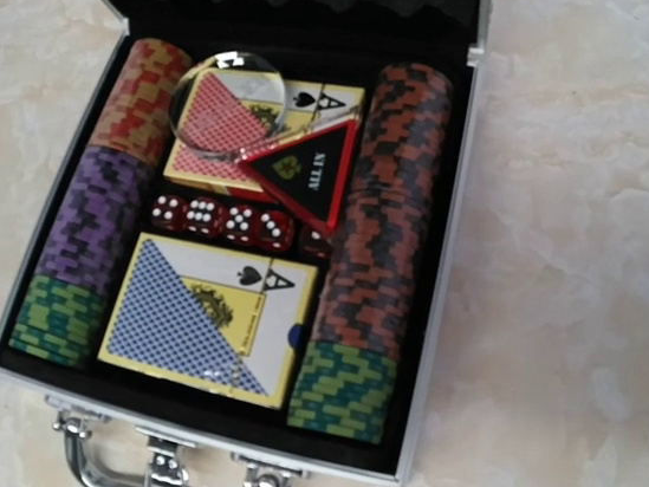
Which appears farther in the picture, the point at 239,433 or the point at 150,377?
the point at 150,377

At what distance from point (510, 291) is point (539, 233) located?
0.111 ft

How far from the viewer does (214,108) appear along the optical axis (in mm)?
304

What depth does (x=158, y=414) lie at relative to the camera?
24.8 cm

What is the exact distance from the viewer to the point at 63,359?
25.7 cm

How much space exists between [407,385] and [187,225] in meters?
0.13

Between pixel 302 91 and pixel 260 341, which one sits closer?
pixel 260 341

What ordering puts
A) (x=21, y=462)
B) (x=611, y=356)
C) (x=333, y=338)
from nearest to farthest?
1. (x=333, y=338)
2. (x=611, y=356)
3. (x=21, y=462)

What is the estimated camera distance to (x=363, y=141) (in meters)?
0.28

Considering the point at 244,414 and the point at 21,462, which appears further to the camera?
the point at 21,462

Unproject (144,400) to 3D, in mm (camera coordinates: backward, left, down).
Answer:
(-252, 78, 68)

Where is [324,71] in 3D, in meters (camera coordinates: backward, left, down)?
(-0.303, 0.000, -0.088)

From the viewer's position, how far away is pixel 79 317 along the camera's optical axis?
26.5 cm

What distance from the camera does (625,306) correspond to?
26.6 centimetres

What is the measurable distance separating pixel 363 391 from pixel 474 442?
0.07 metres

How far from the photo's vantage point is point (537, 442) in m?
0.25

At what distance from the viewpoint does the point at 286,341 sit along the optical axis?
0.848 feet

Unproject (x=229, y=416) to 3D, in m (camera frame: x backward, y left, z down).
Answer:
(-0.247, 0.040, 0.073)

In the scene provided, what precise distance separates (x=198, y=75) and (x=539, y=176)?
0.19 metres

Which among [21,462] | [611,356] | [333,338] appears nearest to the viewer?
[333,338]

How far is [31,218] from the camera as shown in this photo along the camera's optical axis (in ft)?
1.09

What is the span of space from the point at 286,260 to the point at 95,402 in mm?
109

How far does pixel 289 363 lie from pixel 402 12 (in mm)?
176
